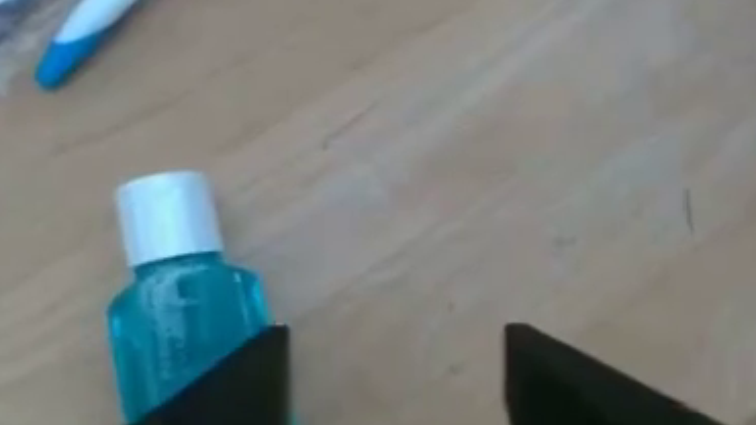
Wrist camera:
Q: Set the gripper width for the white cap seen at (164, 201): how wide is it? Answer in inches.
A: 0.9 in.
